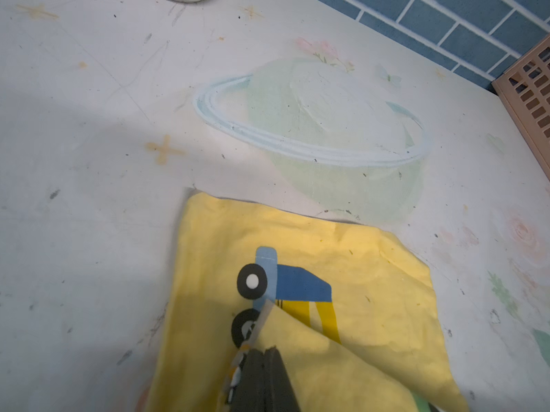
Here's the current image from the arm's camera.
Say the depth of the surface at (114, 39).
17.6 cm
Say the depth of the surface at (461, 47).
44.3 cm
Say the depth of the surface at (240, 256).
13.3 cm
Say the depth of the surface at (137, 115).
15.4 cm
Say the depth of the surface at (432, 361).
15.0 cm
